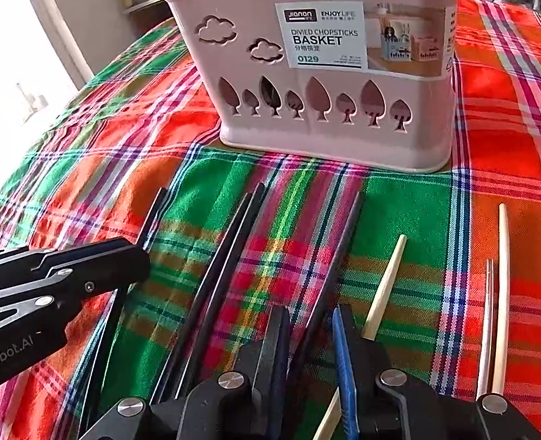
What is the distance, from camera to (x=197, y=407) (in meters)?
0.067

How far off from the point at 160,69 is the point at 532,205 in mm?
376

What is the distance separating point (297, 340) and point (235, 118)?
5.35 inches

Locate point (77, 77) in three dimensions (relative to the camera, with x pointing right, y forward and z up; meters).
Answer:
(-0.819, 1.115, 0.592)

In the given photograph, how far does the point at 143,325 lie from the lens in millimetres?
146

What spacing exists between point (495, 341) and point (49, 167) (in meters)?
0.378

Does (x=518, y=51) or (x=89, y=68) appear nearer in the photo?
(x=518, y=51)

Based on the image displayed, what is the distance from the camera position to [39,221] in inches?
9.01

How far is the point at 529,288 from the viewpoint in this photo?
4.03 inches

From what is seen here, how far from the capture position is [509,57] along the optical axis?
208 mm

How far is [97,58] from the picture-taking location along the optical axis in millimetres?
1098

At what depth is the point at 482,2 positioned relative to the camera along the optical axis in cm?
29.8

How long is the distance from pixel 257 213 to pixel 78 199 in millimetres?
154

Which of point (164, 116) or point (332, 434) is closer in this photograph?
point (332, 434)

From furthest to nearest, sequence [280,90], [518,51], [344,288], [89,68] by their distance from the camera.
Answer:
[89,68]
[518,51]
[280,90]
[344,288]

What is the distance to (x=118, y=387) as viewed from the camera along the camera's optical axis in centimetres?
12.9

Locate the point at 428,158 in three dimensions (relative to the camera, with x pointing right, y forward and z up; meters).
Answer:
(0.079, 0.152, 0.032)

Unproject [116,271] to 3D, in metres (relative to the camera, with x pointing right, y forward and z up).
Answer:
(-0.074, 0.144, -0.023)

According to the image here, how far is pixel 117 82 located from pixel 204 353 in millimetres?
369

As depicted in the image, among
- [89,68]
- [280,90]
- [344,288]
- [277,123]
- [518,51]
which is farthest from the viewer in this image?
[89,68]

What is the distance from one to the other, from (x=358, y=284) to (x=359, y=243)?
2.0cm

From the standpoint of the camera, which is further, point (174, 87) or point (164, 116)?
point (174, 87)

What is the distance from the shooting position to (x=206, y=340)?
132 millimetres
